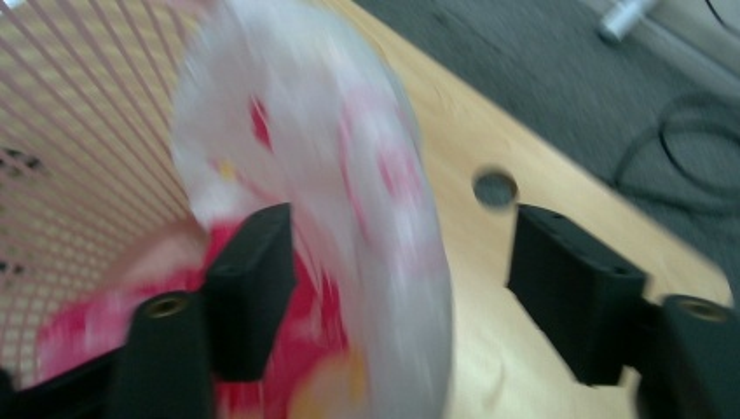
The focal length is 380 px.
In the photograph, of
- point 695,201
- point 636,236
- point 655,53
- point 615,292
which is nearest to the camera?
point 615,292

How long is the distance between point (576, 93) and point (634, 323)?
133.7cm

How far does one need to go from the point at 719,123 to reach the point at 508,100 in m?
0.69

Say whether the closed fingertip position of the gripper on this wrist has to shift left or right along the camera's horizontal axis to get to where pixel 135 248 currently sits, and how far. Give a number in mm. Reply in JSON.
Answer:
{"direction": "left", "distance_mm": 223}

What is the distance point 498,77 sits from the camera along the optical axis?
119.0 centimetres

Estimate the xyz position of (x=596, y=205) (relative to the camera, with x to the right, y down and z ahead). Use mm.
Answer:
(241, -4, 401)

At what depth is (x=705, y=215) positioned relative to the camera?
1093 millimetres

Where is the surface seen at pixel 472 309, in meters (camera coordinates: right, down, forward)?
(0.097, 0.095, 0.357)

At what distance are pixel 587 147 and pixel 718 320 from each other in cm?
124.6

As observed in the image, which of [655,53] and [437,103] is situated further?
[655,53]

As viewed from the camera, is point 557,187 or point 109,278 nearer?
point 109,278

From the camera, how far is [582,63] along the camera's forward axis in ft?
4.05

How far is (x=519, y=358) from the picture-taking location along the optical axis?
346 mm

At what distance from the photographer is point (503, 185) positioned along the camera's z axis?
0.41 metres

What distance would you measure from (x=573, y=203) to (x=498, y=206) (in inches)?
3.21

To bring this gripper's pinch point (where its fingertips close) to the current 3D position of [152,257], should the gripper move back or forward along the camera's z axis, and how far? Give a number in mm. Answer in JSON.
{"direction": "forward", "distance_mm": 233}

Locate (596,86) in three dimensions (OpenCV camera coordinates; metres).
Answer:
(0.728, -0.394, 1.210)

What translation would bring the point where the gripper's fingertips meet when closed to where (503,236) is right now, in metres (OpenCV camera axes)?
(0.127, 0.021, 0.271)

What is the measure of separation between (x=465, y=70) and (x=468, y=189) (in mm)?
915

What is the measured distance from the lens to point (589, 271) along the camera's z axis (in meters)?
0.07

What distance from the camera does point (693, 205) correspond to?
1100 millimetres

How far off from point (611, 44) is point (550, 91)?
32.1 centimetres

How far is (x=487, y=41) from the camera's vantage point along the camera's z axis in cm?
123.5

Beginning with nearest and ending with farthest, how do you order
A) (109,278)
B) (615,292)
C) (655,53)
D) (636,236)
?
(615,292) → (109,278) → (636,236) → (655,53)

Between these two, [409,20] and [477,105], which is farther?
[409,20]

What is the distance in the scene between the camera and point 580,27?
50.64 inches

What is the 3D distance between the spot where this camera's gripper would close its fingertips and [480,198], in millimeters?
310
